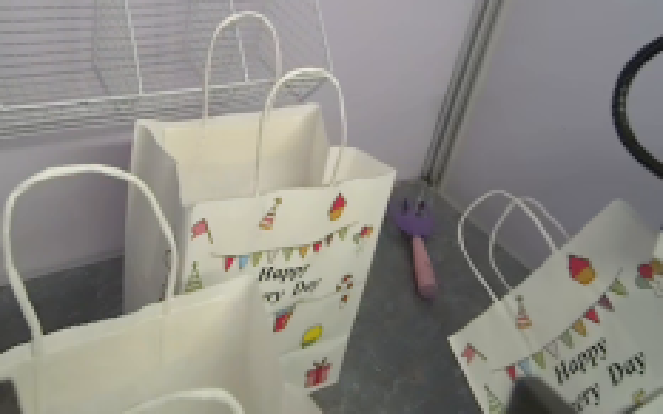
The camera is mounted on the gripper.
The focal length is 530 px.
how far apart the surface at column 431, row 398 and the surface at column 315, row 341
They're about 17.1 cm apart.

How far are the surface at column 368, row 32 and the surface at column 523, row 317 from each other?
That's roughly 45.9 cm.

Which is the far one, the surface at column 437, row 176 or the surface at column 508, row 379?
The surface at column 437, row 176 is deeper.

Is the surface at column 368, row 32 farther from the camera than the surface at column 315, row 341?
Yes.

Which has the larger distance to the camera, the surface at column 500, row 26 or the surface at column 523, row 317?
Probably the surface at column 500, row 26.

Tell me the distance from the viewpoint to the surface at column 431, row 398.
Estimated at 68.0 cm.

